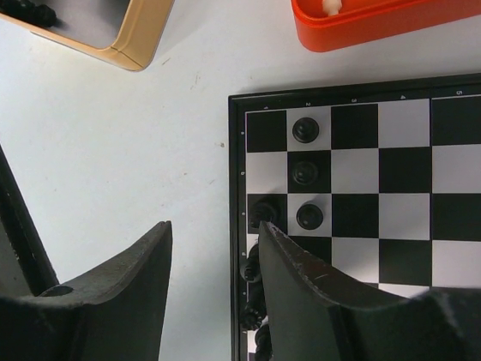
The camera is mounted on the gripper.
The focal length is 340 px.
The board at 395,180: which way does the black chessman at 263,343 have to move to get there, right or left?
right
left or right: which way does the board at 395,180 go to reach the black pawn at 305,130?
left
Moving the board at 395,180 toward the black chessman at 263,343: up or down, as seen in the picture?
down
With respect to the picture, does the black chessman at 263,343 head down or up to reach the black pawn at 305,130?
up
